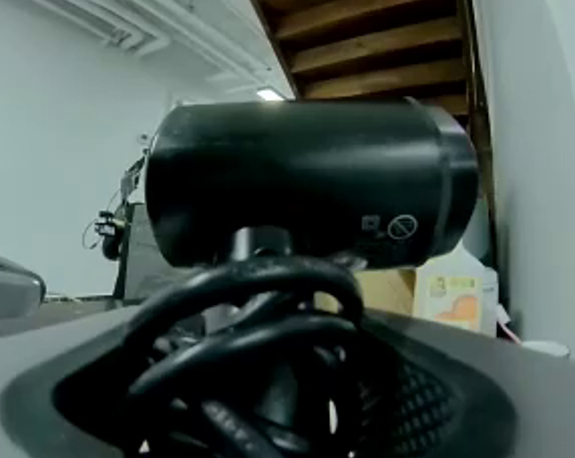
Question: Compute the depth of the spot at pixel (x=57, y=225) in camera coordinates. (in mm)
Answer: 1931 mm

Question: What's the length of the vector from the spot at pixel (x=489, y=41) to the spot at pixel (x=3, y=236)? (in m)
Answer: 3.42 m

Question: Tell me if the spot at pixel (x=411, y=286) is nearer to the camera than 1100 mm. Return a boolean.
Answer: true

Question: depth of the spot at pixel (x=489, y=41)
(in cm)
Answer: 144 cm

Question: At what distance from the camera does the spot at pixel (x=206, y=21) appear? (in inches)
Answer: 88 in

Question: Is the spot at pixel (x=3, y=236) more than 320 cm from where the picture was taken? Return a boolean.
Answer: false

